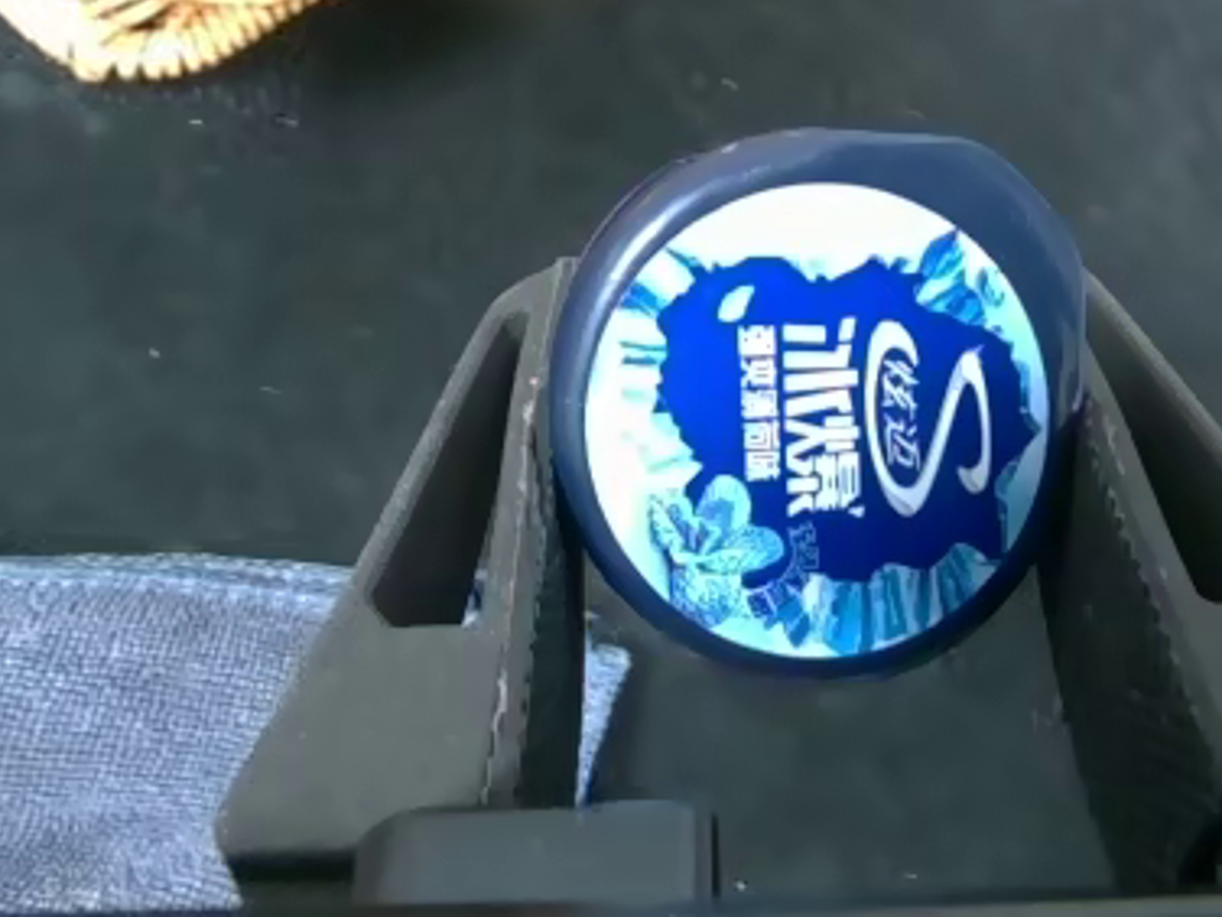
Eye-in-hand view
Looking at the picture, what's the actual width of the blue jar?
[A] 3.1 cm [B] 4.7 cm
[B]

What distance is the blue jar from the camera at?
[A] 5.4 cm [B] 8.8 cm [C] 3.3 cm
[B]

